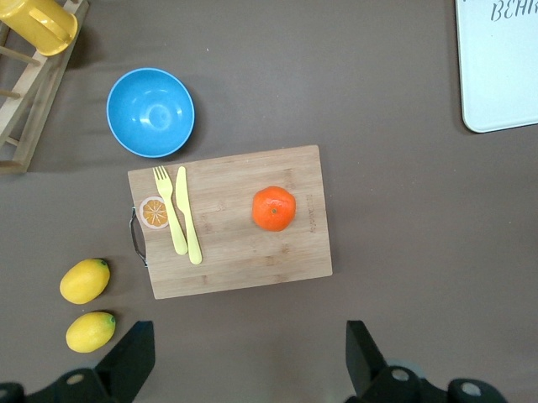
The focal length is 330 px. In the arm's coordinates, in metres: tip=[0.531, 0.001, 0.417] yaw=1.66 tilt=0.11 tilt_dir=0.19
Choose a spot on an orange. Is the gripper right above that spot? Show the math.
Orange: at (273, 203)
Where the gripper would land: (262, 199)
Offset right in the image ≈ 0.018 m
Offset up in the image ≈ -0.006 m
Image right, in the arm's axes = (cos(yaw), sin(yaw)) = (cos(1.66), sin(1.66)) = (-0.089, 0.996)
Image up, in the arm's axes = (-sin(yaw), cos(yaw)) = (-0.996, -0.089)
Move = offset right × image right + offset up × image up = 0.018 × (-0.089, 0.996) + (-0.006) × (-0.996, -0.089) = (0.004, 0.018) m
New position = tip + move = (0.531, 0.001) + (0.004, 0.018) = (0.535, 0.019) m
Distance to move = √(0.004² + 0.018²) = 0.018 m
Lined up (within 0.02 m)? 0.018 < 0.02, so yes
